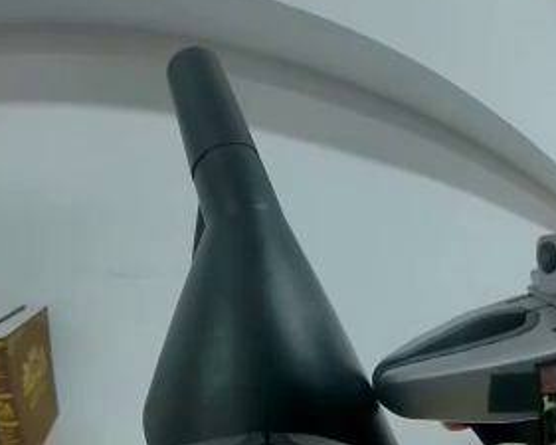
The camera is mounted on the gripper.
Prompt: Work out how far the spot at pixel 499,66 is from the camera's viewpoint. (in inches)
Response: Roughly 24 in.

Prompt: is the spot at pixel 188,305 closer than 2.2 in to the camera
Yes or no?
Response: No.

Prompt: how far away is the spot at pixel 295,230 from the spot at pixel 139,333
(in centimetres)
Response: 36 cm

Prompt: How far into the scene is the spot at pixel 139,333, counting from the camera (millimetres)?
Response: Around 478 mm.

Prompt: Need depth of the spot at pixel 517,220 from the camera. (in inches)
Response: Roughly 36 in.

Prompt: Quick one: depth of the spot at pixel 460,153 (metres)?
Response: 0.78 m from the camera.

